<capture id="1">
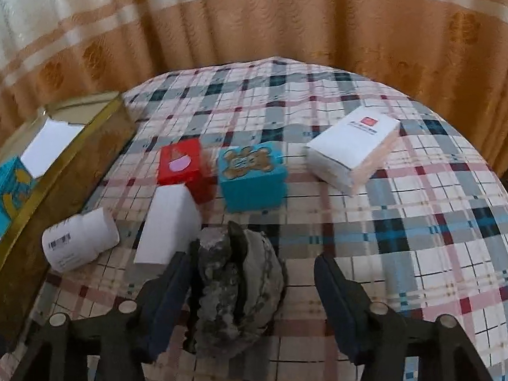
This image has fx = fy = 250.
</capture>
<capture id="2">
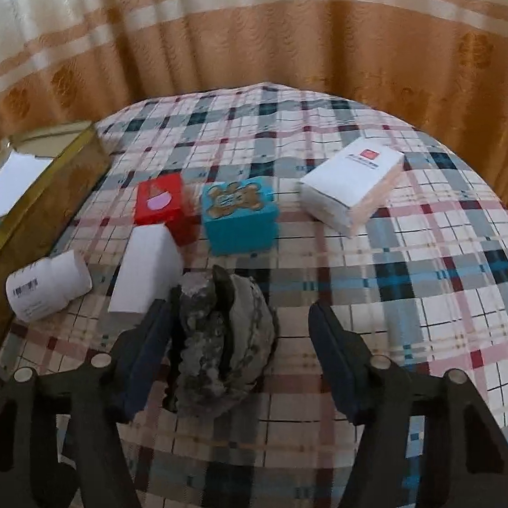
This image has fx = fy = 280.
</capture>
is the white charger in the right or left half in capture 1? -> left
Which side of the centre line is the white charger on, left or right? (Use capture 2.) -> left
